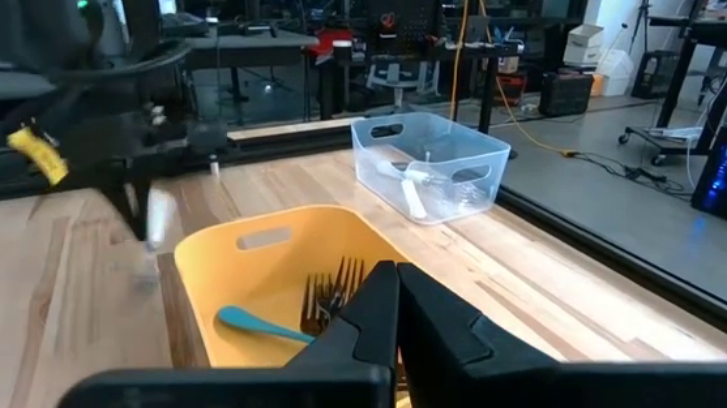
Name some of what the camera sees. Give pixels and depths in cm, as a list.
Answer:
- teal handle (259, 323): 33.1 cm

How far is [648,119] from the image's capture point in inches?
175.28

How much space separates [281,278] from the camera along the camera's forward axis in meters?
0.358

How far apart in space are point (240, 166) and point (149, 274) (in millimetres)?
297

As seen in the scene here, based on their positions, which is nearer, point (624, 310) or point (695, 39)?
point (624, 310)

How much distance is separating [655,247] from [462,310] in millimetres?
2591

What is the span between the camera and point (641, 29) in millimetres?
5197

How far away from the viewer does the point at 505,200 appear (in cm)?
55.2

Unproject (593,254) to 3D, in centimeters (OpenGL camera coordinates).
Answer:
(24.2, -5.4, -44.6)

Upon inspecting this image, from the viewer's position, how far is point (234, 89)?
4.652 meters

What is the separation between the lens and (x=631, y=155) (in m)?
3.425

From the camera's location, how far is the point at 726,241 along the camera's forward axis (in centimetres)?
223.2

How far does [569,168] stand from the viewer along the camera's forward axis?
10.396ft

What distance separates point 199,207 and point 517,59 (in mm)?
5163

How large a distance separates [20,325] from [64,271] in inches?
2.97

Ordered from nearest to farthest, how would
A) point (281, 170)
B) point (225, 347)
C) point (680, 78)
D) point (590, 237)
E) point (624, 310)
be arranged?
point (225, 347), point (624, 310), point (590, 237), point (281, 170), point (680, 78)

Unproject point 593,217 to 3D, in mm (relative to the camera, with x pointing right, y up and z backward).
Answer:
(1345, -76, -2476)

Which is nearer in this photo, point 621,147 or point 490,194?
point 490,194
